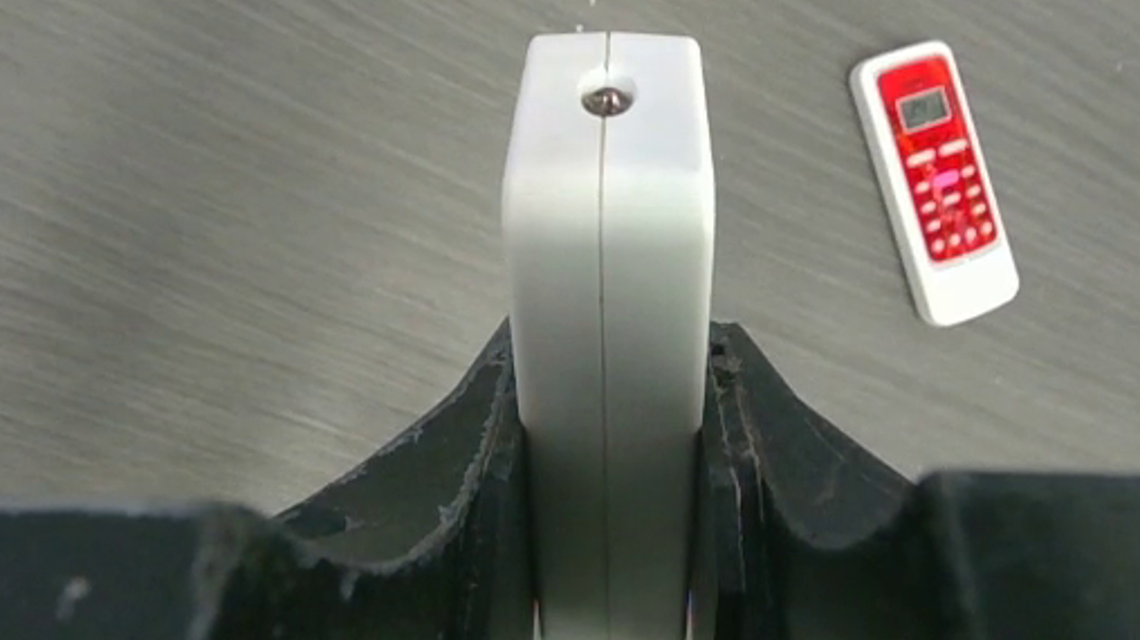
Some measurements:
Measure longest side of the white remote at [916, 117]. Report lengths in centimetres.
13.2
